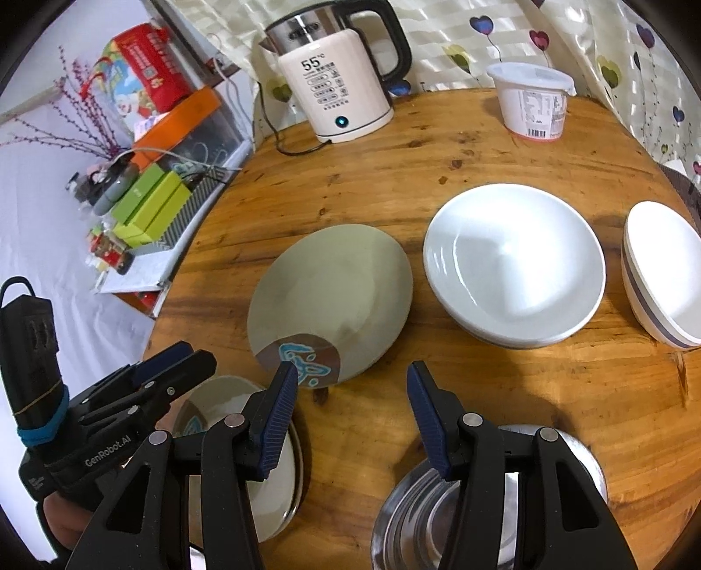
How far is the kettle near (337, 83) from me, looking through this camera?
a) 21cm
b) 15cm
c) 10cm
d) 30cm
d)

Which is the more faraway one, the steel bowl near (420, 508) or the tub near (530, 101)?
a) the steel bowl
b) the tub
b)

How far away does the patterned beige plate near (329, 298) sit from the point where this was shot?
a) 11cm
b) 23cm
c) 47cm
d) 97cm
b)

Which of pixel (359, 236) or pixel (316, 479) is the shorter distance from the camera?
a) pixel (316, 479)
b) pixel (359, 236)
a)

Which is nearer in depth, pixel (185, 275) or pixel (490, 254)?
a) pixel (185, 275)
b) pixel (490, 254)
b)

Pixel (397, 158) — depth?
a) 31cm
b) 54cm
a)

Are the camera and pixel (328, 399) separated by more than 10cm?
a) No
b) Yes
b)

How far from the camera would you say pixel (369, 104) is?
a) 21cm
b) 33cm
b)

